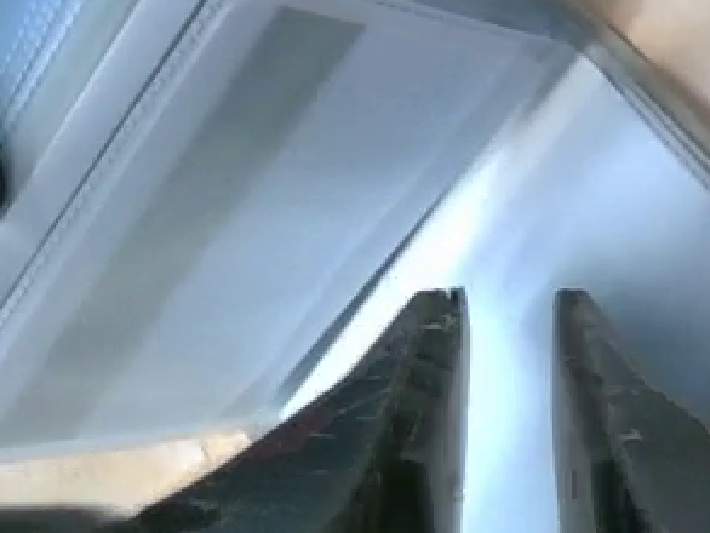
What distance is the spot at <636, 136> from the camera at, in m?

0.146 metres

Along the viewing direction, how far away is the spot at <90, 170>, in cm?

13.8 centimetres

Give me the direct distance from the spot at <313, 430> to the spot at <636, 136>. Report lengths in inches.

2.9 inches

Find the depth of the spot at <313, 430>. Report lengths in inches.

3.8 inches

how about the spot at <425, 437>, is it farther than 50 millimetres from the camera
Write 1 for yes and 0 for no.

1

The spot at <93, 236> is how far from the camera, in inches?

5.6 inches

